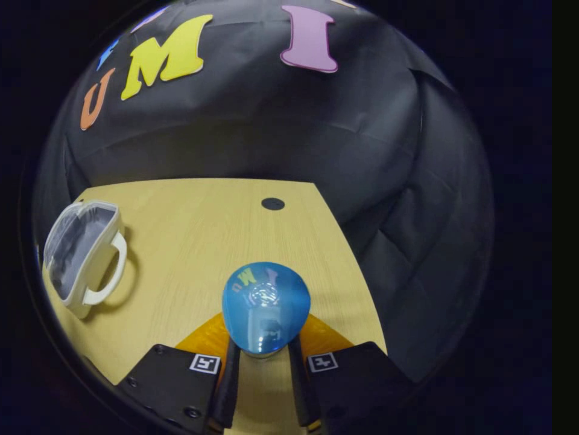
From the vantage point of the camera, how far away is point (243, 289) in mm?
83

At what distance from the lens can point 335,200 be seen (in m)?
0.732

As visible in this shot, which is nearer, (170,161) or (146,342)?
(146,342)

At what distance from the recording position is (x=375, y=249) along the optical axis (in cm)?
89.1

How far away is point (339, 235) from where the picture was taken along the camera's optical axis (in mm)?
398

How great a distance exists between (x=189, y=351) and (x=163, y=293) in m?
0.207

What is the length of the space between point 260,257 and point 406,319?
0.813m

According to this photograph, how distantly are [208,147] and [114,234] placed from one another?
418mm

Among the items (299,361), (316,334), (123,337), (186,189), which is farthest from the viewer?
(186,189)

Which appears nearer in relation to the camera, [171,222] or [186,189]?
[171,222]

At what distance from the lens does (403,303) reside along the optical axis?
70.8 centimetres

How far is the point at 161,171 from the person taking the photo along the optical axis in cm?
54.7

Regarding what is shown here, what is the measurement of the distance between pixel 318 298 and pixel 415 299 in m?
0.697

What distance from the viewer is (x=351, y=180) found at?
0.688 meters

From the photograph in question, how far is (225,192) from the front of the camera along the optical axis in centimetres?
48.8

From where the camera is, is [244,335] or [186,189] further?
[186,189]

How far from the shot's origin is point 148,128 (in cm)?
45.5

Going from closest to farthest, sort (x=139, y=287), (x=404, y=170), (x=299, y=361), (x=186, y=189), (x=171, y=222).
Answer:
(x=299, y=361)
(x=139, y=287)
(x=171, y=222)
(x=186, y=189)
(x=404, y=170)

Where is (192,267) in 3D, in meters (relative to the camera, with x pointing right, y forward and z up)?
(-0.145, 0.265, -0.085)

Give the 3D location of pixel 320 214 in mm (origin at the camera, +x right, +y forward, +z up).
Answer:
(73, 457, 8)

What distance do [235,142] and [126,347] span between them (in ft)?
2.008

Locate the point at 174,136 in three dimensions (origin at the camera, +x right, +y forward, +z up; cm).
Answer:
(-34.2, 49.3, 29.7)

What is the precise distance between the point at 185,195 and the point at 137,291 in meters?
0.316
